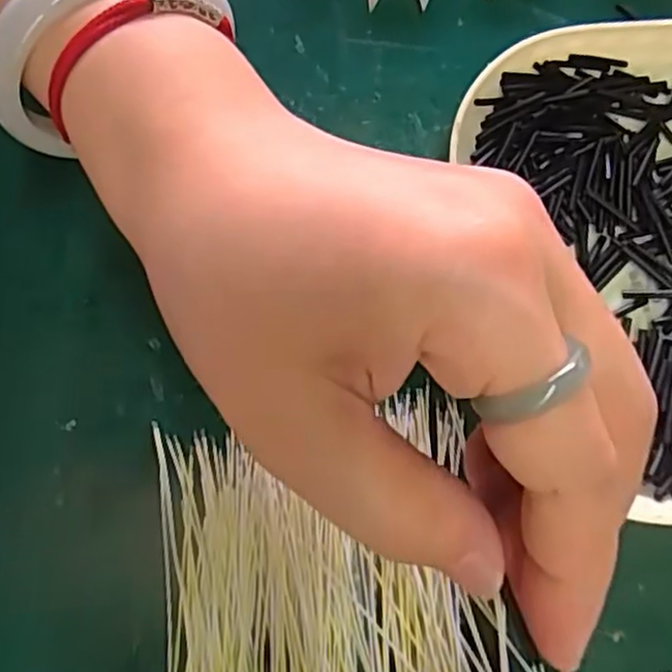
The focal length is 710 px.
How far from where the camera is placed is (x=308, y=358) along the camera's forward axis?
0.128 meters

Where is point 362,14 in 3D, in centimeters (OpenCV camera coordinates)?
(0.9, -11.0, 22.7)

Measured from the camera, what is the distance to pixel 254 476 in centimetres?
20.5

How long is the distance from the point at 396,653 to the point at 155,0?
0.552ft

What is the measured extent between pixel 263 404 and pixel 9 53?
0.100m

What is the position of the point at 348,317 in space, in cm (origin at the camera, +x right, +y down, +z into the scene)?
(0.2, -0.4, 12.0)

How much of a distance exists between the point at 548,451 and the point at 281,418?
0.046m

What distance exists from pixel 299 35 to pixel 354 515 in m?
0.159

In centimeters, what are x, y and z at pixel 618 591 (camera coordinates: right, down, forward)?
(7.6, 6.4, 21.6)

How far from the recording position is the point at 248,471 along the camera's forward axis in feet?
0.673

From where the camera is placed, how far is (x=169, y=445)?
0.211 meters

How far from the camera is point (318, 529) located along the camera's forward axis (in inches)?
8.14

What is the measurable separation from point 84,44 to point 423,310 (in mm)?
96

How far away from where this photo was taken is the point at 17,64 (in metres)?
0.157

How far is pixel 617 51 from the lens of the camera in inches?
8.48

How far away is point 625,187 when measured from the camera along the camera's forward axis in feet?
0.716

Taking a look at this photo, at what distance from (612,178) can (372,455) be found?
0.133 m

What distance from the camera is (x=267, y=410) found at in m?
0.136
